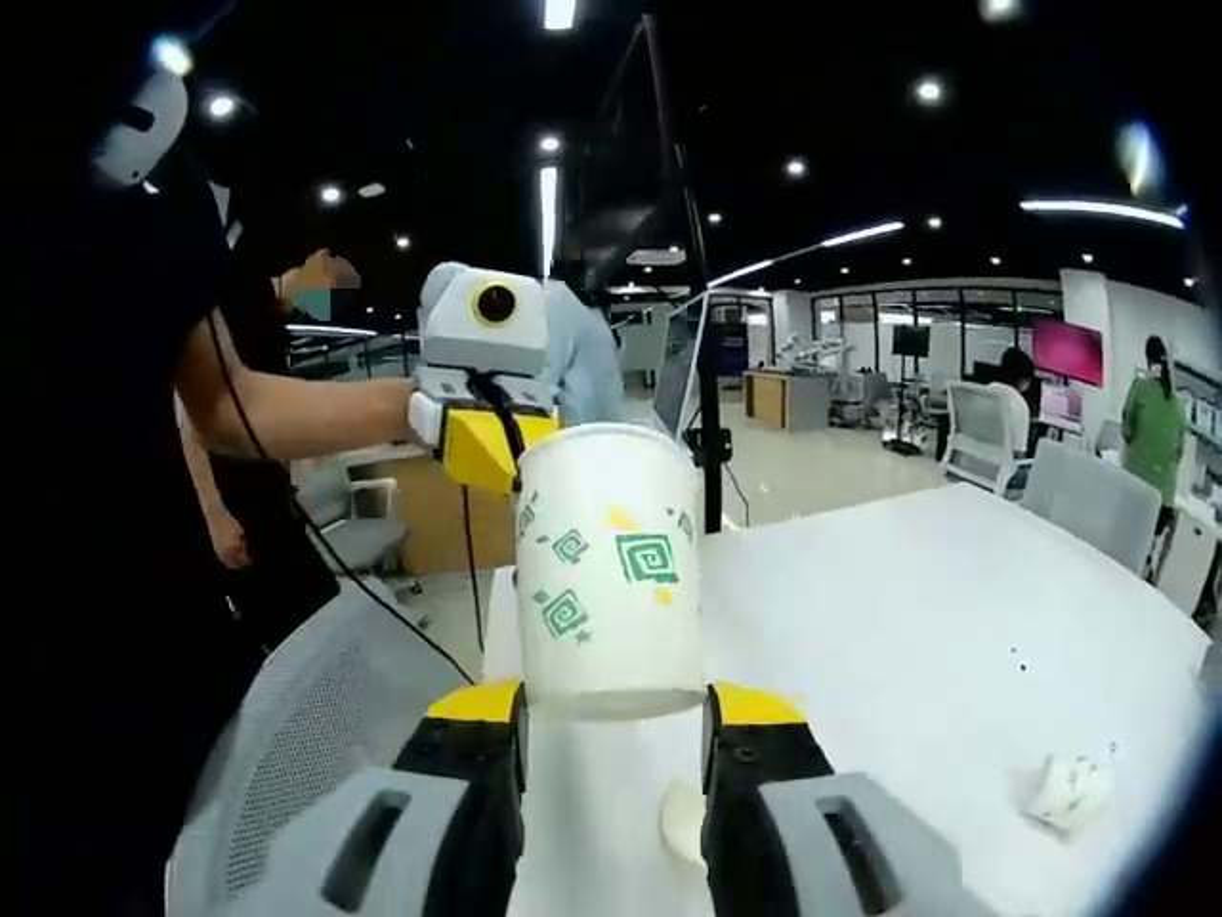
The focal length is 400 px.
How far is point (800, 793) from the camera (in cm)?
5.1
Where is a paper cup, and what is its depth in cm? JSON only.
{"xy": [606, 574], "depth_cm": 10.4}
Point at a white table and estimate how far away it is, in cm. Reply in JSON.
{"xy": [919, 612], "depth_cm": 40.0}
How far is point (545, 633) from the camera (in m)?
0.101
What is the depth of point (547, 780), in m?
0.270
